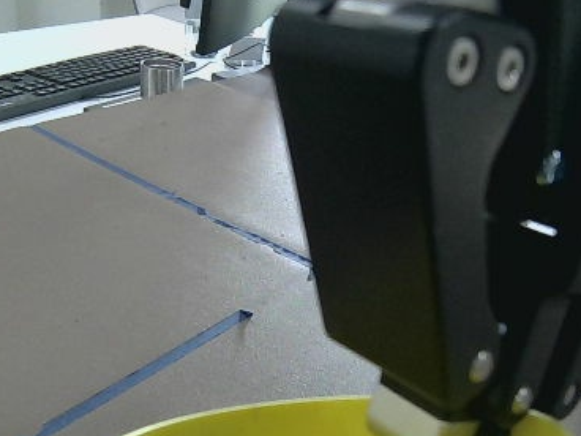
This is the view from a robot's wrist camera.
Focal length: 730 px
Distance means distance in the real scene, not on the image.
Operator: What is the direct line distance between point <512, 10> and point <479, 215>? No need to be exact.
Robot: approx. 3 cm
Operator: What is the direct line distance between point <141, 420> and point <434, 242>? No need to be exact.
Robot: approx. 35 cm
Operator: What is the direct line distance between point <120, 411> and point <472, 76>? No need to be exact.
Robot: approx. 38 cm
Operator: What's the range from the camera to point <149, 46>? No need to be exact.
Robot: approx. 147 cm
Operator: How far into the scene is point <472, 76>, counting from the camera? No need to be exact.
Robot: approx. 9 cm
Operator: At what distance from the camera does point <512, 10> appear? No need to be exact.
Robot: approx. 11 cm
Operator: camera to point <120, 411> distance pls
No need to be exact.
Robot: approx. 43 cm
